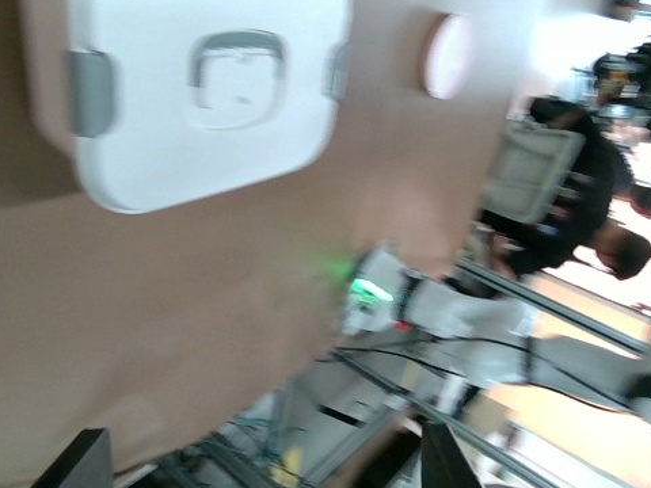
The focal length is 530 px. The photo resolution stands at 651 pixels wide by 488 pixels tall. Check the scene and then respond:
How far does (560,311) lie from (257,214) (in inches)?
48.39

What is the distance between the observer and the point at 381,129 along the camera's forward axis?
1086mm

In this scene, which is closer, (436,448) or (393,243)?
(436,448)

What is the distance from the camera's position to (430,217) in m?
1.517

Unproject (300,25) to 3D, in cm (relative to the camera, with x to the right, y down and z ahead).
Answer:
(-2.7, -22.9, 54.5)

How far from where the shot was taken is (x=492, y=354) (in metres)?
0.988

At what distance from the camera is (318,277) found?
44.26 inches

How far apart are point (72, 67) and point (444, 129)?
1.076 metres

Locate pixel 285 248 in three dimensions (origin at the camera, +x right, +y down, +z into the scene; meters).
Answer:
(-0.076, 0.009, 0.982)

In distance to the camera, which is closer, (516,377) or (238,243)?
(238,243)

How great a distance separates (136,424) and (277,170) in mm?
508

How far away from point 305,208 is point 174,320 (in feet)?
1.047

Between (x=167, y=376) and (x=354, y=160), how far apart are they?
0.534 metres

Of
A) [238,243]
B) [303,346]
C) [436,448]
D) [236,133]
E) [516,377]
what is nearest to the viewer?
[436,448]

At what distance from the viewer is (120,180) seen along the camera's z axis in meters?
0.458

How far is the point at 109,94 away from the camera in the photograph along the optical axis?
41.5 cm

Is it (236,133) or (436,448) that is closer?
(436,448)

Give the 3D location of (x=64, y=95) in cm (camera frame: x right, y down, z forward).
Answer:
(-21.2, -12.1, 41.4)

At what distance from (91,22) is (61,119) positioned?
9.7 centimetres

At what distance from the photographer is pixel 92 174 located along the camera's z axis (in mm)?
434

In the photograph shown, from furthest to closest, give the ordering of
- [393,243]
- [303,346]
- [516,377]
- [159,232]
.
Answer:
[393,243] → [303,346] → [516,377] → [159,232]

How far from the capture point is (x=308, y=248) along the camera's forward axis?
3.430ft

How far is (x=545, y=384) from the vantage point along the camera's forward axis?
961 millimetres
